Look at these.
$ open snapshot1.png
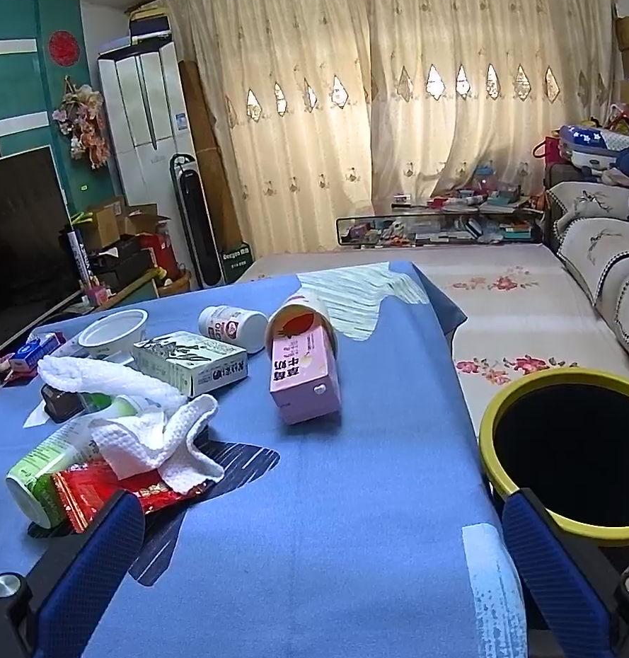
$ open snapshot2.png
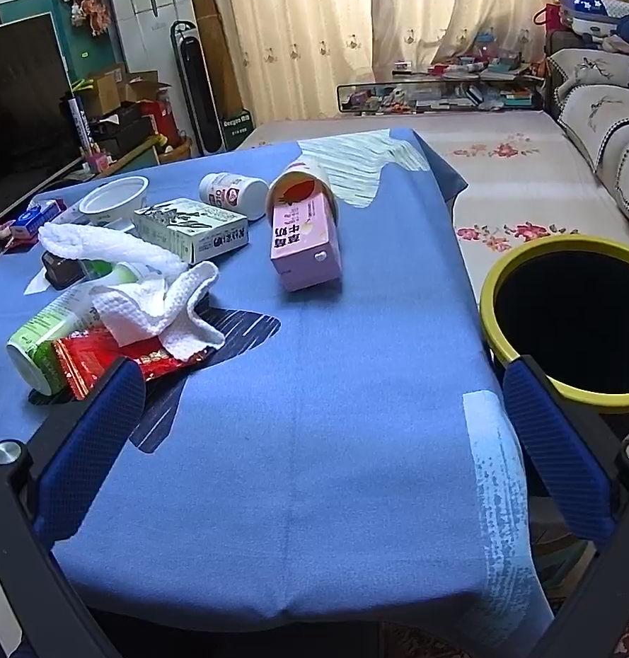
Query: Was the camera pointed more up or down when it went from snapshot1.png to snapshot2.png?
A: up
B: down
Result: B
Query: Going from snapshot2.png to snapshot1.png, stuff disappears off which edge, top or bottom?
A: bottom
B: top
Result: A
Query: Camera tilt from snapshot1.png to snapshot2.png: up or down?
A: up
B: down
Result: B
